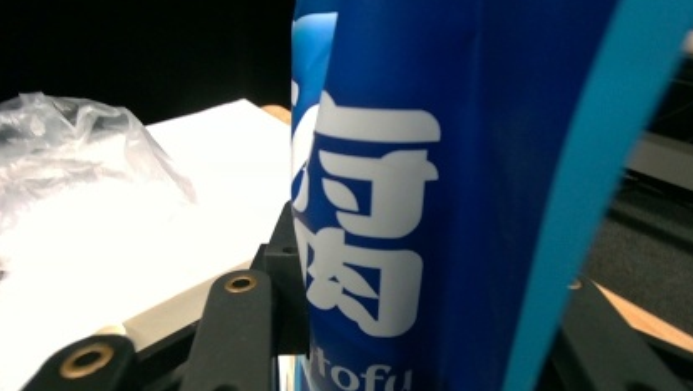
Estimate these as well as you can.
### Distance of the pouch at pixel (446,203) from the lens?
56 millimetres

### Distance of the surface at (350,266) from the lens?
64 millimetres

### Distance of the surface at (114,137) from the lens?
409 millimetres

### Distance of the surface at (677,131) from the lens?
1393 millimetres

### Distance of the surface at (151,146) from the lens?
336 millimetres

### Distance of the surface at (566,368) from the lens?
59 millimetres

